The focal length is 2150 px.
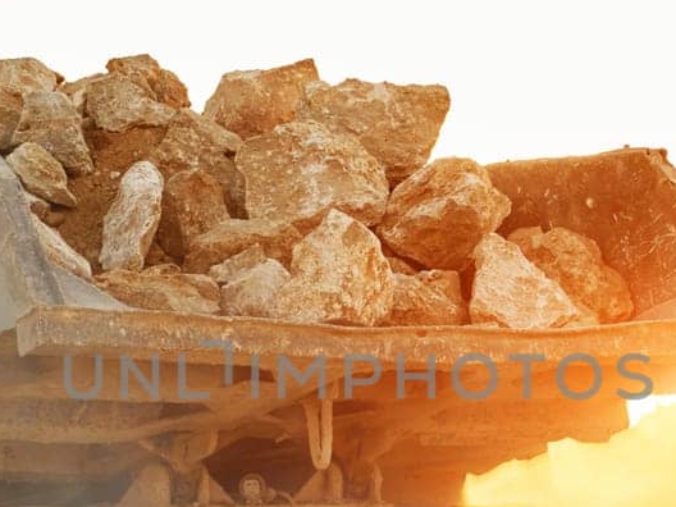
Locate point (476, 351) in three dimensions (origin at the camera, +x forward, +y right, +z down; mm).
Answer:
(7353, 477, 336)

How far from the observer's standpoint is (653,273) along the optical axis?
8.48m

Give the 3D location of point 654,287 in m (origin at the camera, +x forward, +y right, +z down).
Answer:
(8.44, 1.25, 0.13)

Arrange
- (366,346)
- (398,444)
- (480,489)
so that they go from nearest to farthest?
(366,346) → (398,444) → (480,489)

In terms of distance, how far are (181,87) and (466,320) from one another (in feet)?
5.84

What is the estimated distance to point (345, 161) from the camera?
8234mm

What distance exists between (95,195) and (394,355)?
1577 mm

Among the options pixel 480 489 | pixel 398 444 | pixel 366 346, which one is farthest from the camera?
pixel 480 489

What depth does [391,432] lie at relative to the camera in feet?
26.7

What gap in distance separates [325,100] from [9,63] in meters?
1.30

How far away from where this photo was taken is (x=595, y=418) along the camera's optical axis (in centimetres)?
849

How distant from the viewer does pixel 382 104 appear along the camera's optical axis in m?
8.62

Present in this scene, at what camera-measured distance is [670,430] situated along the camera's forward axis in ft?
57.0

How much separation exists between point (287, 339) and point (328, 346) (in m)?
0.15

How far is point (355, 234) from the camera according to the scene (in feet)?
25.1

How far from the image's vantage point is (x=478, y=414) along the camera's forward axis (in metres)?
8.28

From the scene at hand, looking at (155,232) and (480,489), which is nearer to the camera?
(155,232)

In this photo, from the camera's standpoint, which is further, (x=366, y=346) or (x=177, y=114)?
(x=177, y=114)

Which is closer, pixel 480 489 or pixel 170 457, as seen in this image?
pixel 170 457

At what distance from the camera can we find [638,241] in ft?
28.2

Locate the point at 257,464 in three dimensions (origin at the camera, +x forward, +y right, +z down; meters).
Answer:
(8.31, -0.31, 0.82)

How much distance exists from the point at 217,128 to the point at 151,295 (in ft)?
4.06

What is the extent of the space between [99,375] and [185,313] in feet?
1.52
